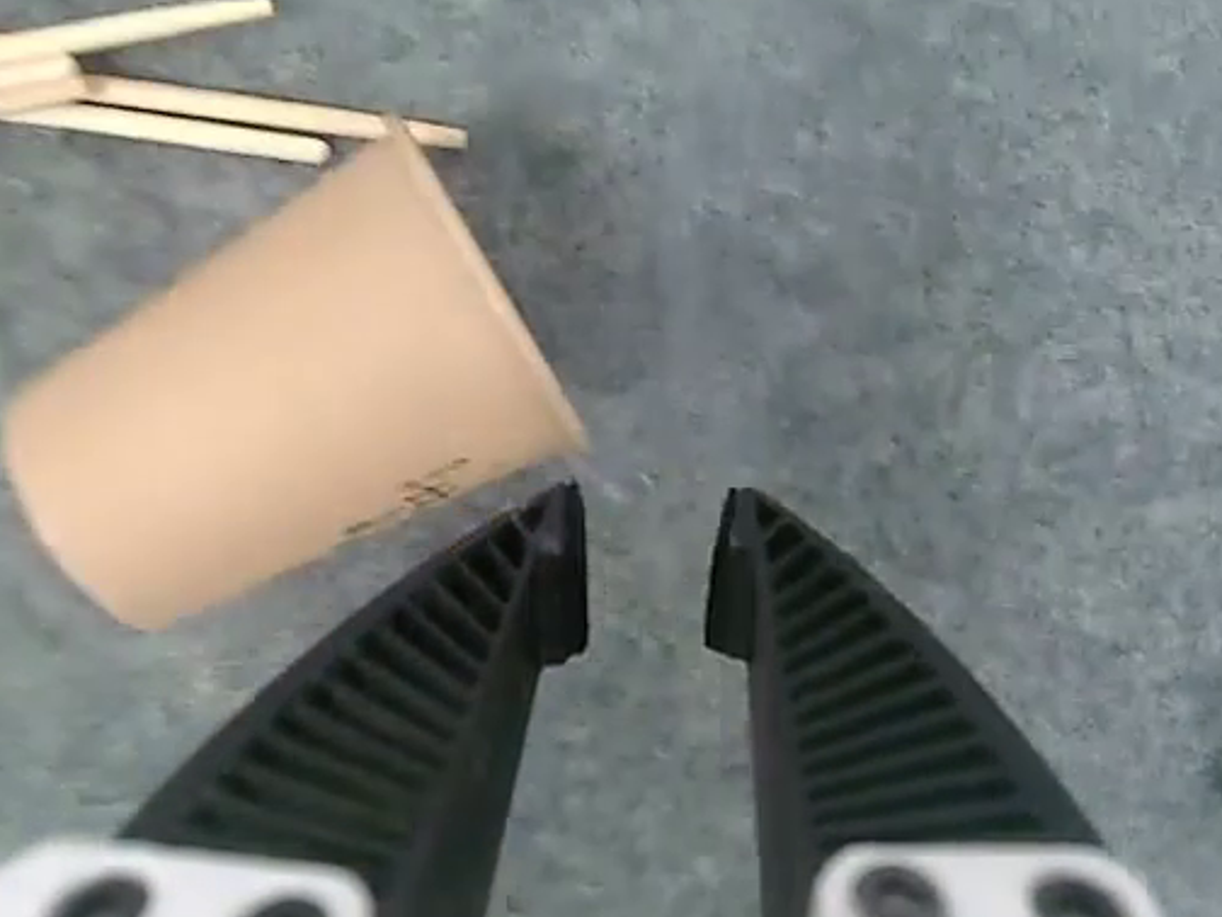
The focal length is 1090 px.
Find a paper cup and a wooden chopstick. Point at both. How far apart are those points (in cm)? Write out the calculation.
Paper cup: pixel (343, 374), depth ≈ 18.3 cm
Wooden chopstick: pixel (144, 25), depth ≈ 23.8 cm
Offset across the image ≈ 9.5 cm
Depth offset = 23.8 - 18.3 = 5.5 cm
Straight-line distance = √(offset across the image² + depth offset²) = √(9.5² + 5.5²) = 11.0 cm
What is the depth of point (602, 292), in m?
0.259
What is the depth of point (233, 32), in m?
0.250
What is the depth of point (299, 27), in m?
0.254
